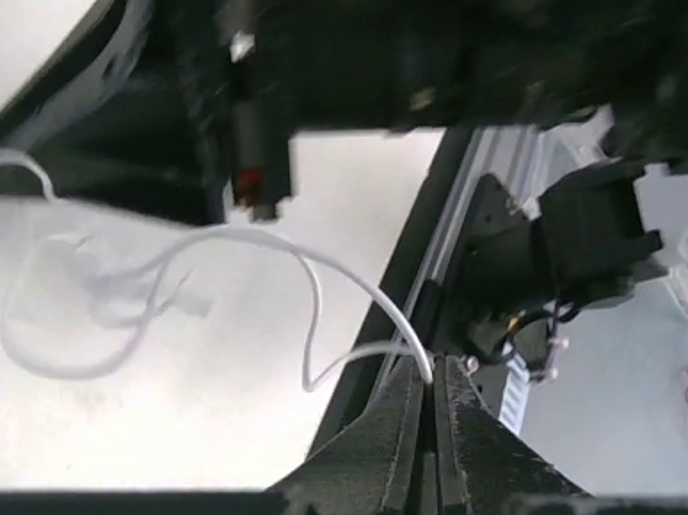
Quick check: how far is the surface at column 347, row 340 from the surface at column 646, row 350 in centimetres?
Roughly 44.3 cm.
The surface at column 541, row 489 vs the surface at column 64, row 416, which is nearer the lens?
The surface at column 541, row 489.
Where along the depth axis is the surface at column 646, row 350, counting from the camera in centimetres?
Roughly 72.2 cm.
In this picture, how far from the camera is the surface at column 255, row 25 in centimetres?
Roughly 19.1 cm.
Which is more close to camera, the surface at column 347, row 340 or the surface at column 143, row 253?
The surface at column 143, row 253.
